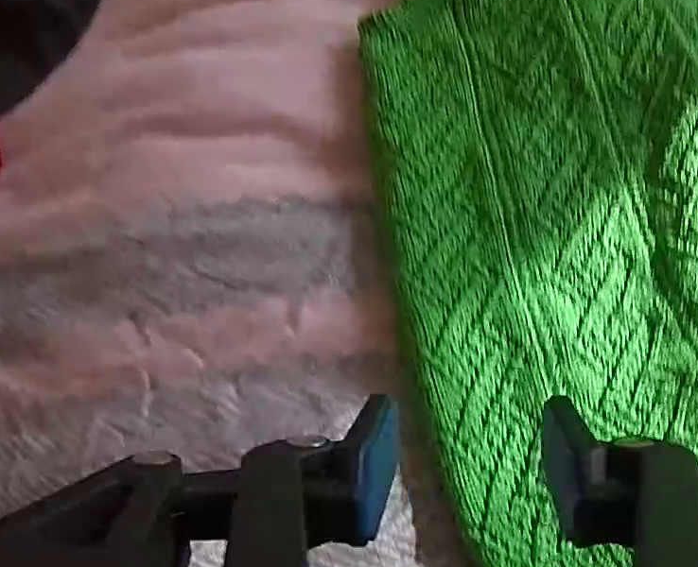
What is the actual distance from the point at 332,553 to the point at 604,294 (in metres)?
0.176

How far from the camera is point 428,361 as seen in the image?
301 mm

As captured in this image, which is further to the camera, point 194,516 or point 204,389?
point 204,389

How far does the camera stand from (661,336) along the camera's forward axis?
0.306 metres

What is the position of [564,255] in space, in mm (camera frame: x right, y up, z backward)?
(106, 13, -336)

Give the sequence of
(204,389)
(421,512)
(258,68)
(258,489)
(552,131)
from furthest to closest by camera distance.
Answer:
(258,68) > (552,131) > (204,389) > (421,512) > (258,489)

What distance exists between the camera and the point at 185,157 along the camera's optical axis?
397 millimetres

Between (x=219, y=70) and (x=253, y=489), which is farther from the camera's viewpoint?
(x=219, y=70)

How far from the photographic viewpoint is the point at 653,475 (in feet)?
0.284

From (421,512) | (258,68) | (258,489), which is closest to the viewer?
(258,489)

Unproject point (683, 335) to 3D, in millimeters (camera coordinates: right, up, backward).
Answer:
(155, -26, -302)

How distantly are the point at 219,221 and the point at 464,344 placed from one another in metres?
0.147

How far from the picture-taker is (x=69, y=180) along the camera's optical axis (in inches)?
16.33

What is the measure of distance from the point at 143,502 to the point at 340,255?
27.2 cm

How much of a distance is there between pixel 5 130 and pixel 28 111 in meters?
0.023

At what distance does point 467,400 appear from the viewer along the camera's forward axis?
0.295 meters

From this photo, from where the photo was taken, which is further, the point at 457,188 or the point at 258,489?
the point at 457,188

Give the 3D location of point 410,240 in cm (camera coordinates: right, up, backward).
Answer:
(2.9, 2.1, -33.6)

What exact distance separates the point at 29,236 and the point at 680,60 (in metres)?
0.406

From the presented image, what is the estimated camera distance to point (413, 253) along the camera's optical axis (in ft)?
1.090

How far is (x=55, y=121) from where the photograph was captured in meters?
0.449

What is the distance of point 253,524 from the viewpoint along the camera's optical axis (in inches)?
3.20
